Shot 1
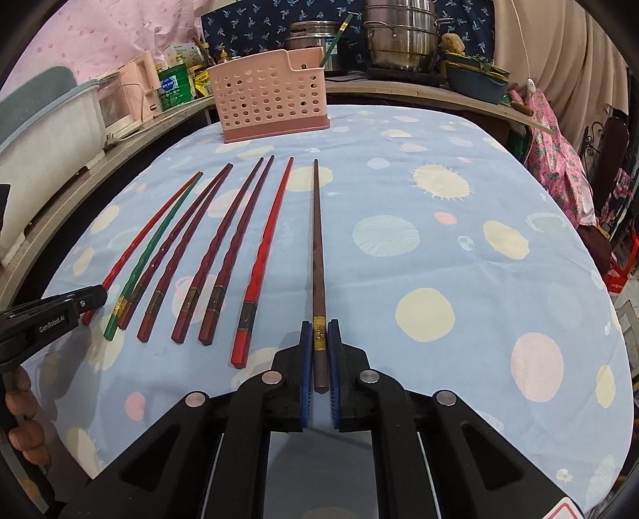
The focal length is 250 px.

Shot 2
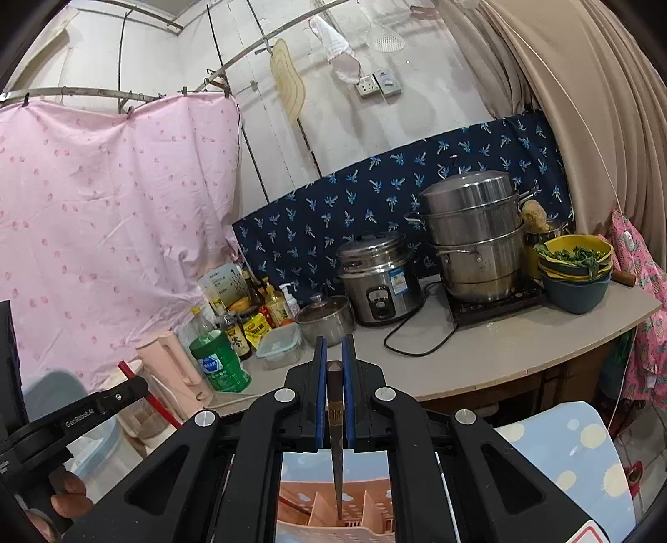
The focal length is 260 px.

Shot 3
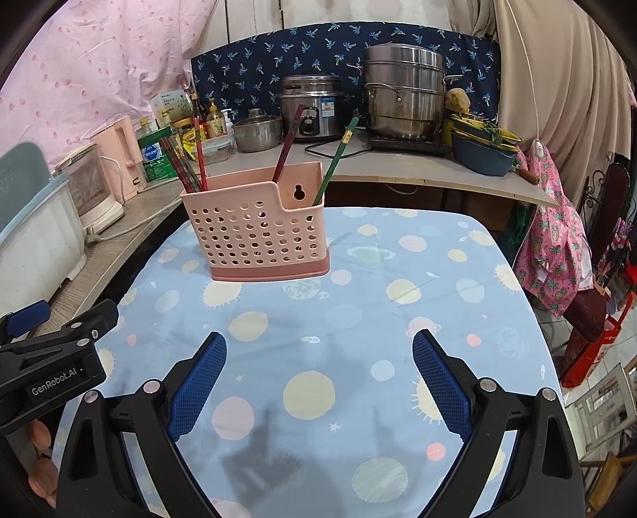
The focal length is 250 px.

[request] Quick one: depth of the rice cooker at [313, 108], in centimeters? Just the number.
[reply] 71.0
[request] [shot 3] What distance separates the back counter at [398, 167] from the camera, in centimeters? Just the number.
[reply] 59.5
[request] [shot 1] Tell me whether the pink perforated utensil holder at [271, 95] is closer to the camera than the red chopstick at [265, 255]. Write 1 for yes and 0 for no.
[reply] 0
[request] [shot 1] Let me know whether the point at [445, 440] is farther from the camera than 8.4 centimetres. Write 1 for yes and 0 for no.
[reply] 0
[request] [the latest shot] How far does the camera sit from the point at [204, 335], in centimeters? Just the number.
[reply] 28.5
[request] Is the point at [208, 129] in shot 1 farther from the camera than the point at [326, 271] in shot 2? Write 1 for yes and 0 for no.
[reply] 0
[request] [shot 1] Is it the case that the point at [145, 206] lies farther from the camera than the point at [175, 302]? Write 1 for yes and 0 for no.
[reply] 1
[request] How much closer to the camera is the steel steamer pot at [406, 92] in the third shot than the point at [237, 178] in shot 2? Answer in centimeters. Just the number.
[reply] 57.9
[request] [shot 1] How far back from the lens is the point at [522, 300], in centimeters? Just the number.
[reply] 12.5
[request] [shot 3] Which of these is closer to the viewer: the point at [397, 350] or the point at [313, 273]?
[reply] point at [397, 350]
